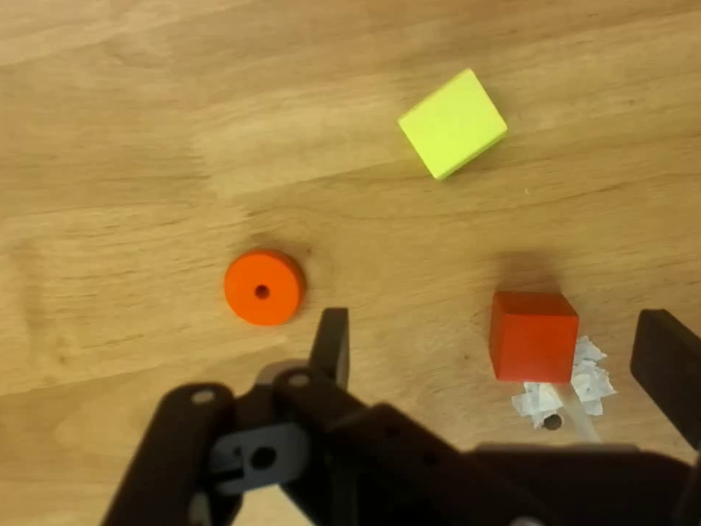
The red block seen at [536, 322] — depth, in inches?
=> Roughly 8.8 inches from the viewpoint.
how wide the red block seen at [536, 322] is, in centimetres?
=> About 3.6 centimetres, judging by the image.
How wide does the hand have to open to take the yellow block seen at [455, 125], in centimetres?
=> It measures about 3.3 centimetres.
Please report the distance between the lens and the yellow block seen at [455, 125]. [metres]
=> Estimated at 0.205 metres.
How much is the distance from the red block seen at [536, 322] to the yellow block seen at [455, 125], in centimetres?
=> It comes to 8.8 centimetres.
